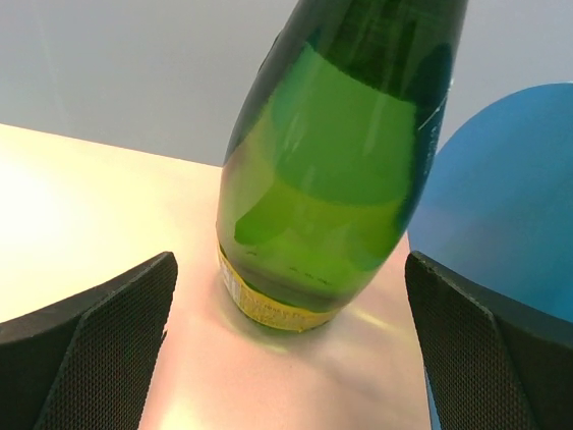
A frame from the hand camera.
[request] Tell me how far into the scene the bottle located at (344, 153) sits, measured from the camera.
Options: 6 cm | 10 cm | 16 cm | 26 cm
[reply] 10 cm
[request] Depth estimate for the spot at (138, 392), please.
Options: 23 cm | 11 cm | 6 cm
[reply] 11 cm
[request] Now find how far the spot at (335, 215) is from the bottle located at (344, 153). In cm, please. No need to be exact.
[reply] 2 cm
